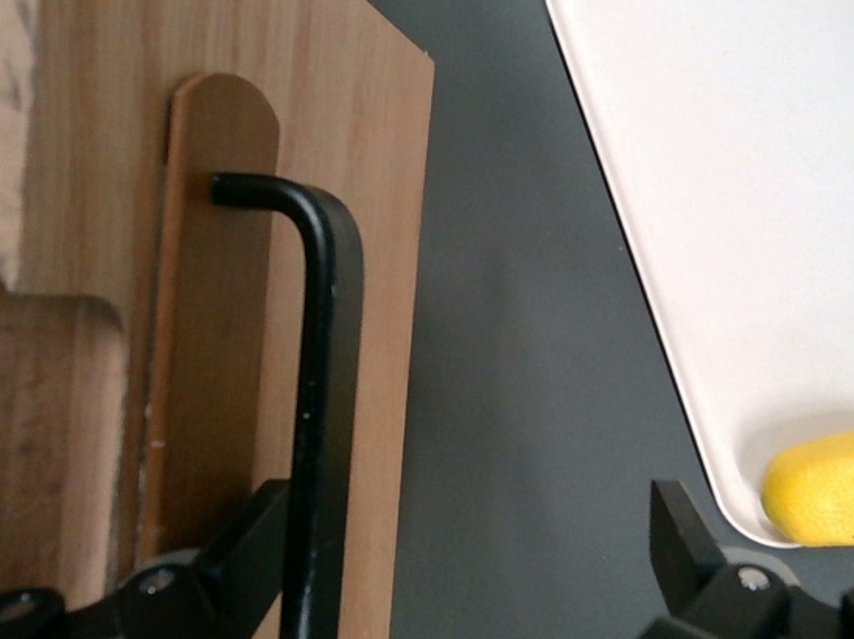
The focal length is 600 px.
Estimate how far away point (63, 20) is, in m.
0.107
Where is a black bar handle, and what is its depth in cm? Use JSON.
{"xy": [322, 221], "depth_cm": 12.3}
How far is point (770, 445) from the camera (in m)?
0.344
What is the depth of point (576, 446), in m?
0.382
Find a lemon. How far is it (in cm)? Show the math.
Position in the image: (848, 487)
Edge pixels: (849, 433), (852, 545)
Apparent size = sqrt((852 - 849)^2 + (545 - 433)^2) = 112 px
True size: about 5.5 cm
Depth = focal length * true size / apparent size = 600 * 5.5 / 112 = 29.5 cm
